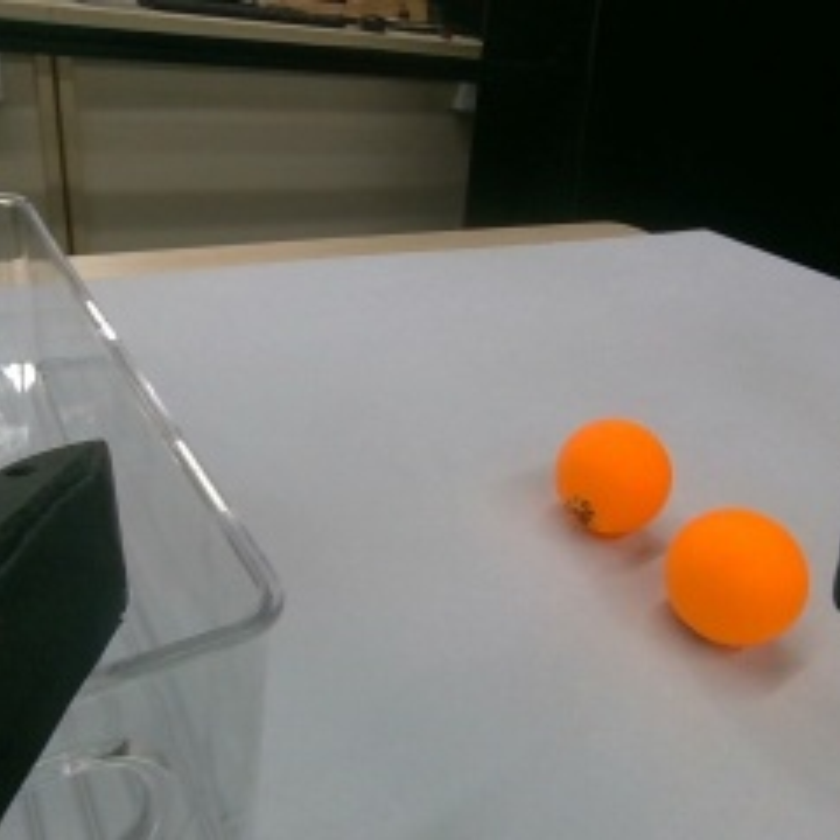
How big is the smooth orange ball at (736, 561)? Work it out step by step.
True span: about 3.9 cm
Edge pixels: (736, 509), (736, 645)
Span in pixels = 645 - 509 = 136 px
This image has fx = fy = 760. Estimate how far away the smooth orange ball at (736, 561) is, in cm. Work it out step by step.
Depth = focal length * true span / span in pixels = 760 * 3.9 / 136 = 21.8 cm
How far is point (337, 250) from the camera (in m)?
0.57
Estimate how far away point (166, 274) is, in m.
0.44
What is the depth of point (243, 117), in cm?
155.6
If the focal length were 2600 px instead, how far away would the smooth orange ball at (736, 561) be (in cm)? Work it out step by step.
Depth = focal length * true span / span in pixels = 2600 * 3.9 / 136 = 74.6 cm
